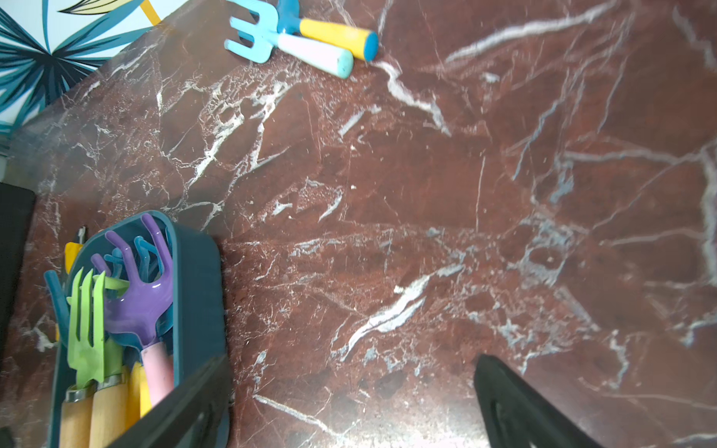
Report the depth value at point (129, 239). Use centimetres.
28.1 cm
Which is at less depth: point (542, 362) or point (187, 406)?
point (187, 406)
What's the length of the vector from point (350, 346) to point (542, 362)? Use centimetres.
14.4 cm
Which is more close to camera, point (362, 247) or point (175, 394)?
point (175, 394)
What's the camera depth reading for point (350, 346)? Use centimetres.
23.1 cm
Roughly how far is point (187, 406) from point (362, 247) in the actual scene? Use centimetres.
18.3 cm
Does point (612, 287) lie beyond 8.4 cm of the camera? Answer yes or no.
yes
